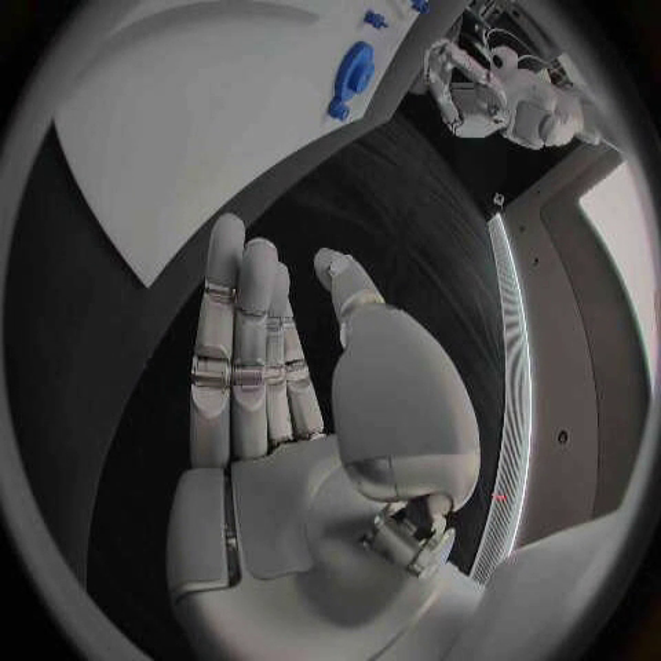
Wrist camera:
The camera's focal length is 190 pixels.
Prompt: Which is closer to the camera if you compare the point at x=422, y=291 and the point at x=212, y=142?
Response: The point at x=212, y=142

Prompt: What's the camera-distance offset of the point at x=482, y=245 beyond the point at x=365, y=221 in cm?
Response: 73.3 cm

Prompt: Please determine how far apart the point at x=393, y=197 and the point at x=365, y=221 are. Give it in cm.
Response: 34.2 cm

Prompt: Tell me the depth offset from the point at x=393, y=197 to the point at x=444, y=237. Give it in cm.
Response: 17.3 cm

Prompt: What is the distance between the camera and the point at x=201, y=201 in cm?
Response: 10.0 cm

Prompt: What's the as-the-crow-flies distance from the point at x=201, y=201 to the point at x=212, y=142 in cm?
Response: 3.6 cm

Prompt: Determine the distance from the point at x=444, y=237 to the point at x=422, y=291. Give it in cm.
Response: 58.3 cm

